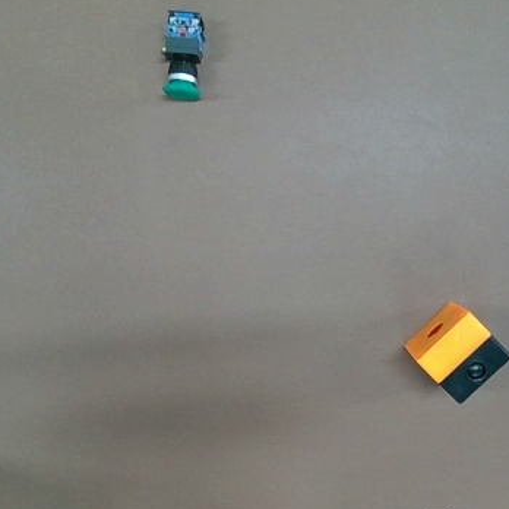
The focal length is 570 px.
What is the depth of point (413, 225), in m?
0.619
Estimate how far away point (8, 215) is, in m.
0.622
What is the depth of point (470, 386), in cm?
57.2
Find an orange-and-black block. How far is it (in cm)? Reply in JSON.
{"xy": [455, 347], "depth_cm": 56.5}
